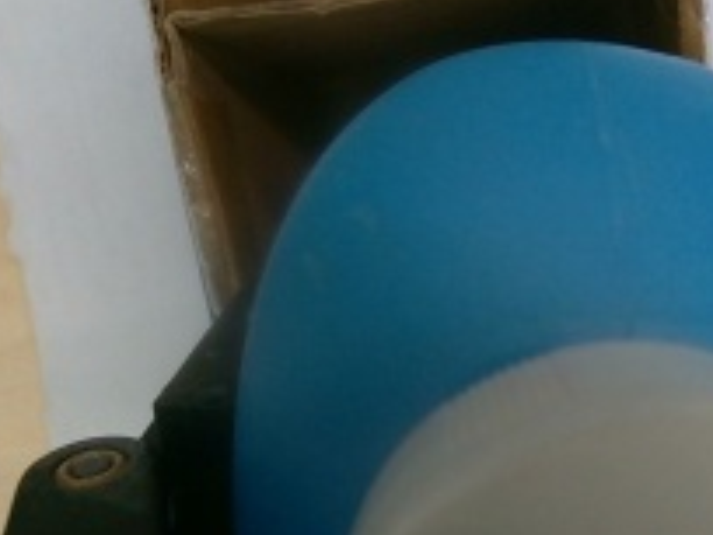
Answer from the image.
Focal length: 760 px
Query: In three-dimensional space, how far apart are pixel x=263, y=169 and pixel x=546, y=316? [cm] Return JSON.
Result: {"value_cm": 13.5}
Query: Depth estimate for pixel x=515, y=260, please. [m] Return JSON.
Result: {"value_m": 0.077}
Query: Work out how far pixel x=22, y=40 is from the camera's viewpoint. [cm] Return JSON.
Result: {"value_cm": 33.2}
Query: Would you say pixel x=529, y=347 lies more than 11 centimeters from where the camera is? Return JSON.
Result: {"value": false}
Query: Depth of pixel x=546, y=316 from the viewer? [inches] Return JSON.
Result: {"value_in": 2.9}
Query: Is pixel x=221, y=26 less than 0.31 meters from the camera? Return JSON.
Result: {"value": true}
